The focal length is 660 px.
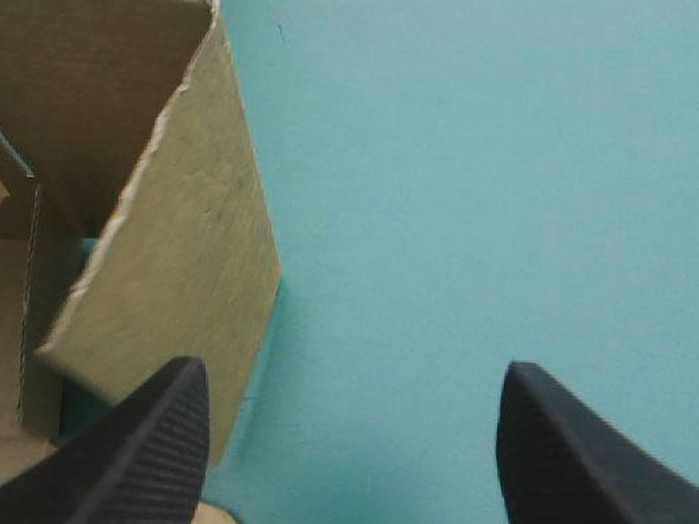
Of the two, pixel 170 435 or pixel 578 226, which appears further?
pixel 578 226

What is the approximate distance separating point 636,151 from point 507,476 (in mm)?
309

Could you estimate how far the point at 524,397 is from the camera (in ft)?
0.35

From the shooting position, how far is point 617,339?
343 mm

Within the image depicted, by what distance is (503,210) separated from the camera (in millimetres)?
364

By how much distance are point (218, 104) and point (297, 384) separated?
17.7cm

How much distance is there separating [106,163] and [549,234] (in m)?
0.23

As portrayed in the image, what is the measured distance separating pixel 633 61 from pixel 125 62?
0.31 metres

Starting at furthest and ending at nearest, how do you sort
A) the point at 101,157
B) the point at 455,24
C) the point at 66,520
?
the point at 455,24, the point at 101,157, the point at 66,520

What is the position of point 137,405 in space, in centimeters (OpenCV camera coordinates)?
(-3.1, 2.1, 9.9)

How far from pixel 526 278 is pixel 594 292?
36 millimetres

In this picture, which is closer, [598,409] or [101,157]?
[101,157]

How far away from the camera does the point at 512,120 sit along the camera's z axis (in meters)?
0.38

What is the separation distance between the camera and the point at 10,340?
1.092 ft

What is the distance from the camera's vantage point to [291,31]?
40.0 cm

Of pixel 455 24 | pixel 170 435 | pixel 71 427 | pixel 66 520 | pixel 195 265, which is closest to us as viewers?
pixel 66 520

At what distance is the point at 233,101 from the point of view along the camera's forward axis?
204 mm

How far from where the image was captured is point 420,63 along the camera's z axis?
0.39 m

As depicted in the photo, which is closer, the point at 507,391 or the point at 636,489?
the point at 636,489

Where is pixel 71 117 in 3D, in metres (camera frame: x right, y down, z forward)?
(-0.101, -0.053, 0.241)

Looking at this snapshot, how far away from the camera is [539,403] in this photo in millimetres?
102

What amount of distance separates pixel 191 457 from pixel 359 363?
229 mm

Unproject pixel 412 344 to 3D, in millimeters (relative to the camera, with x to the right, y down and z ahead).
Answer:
(32, 42, 341)
